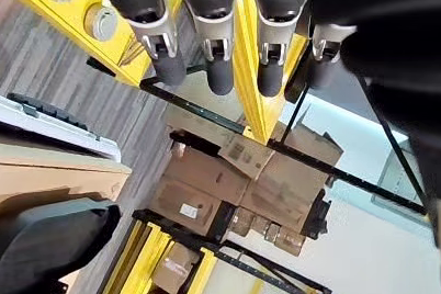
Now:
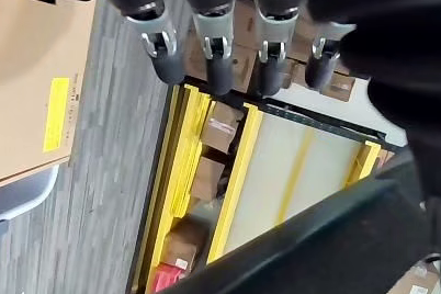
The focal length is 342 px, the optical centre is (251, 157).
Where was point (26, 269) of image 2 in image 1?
out of view
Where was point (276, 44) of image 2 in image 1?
on the gripper
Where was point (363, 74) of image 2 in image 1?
on the gripper
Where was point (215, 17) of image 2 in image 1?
on the gripper
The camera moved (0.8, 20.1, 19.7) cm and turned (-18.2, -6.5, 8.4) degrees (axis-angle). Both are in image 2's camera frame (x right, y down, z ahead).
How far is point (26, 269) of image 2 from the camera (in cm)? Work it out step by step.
Same point in image 1: out of view, so can't triangulate
Depth ≈ 131.7 cm
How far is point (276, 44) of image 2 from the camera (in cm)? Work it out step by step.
Same point in image 1: it moves with the camera, so can't triangulate
Depth ≈ 16.5 cm
